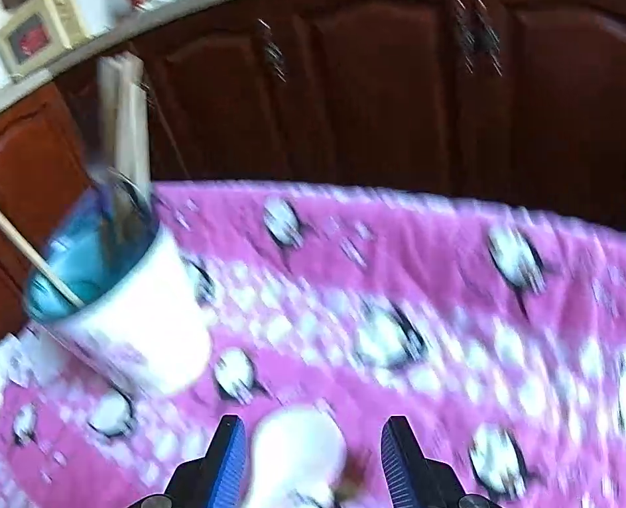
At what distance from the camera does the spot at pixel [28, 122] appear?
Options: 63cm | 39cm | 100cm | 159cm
100cm
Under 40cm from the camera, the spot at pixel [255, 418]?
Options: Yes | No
Yes
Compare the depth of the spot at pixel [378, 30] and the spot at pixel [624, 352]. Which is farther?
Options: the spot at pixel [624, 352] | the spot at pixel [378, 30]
the spot at pixel [378, 30]
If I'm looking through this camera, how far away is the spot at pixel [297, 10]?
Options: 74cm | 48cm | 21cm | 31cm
74cm
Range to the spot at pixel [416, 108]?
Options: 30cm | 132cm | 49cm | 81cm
81cm
